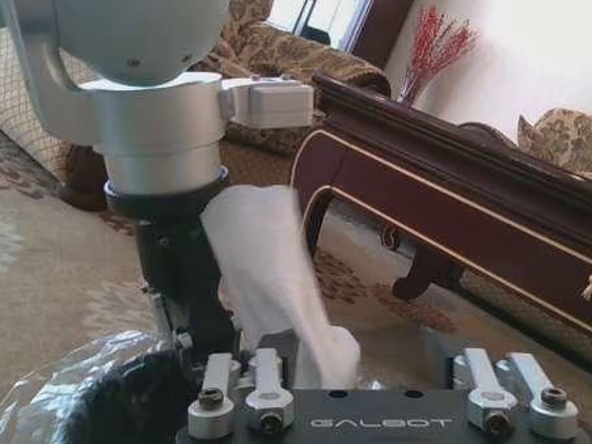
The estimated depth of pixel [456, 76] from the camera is 3.03 metres.
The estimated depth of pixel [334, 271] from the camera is 1.61 metres.
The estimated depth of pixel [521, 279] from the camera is 0.79 metres.
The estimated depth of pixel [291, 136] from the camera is 1.57 metres.
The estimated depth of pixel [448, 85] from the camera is 3.05 metres.
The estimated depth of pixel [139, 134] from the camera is 0.26 metres.
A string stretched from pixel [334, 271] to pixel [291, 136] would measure 0.44 metres.
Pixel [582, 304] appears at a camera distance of 0.73 metres.
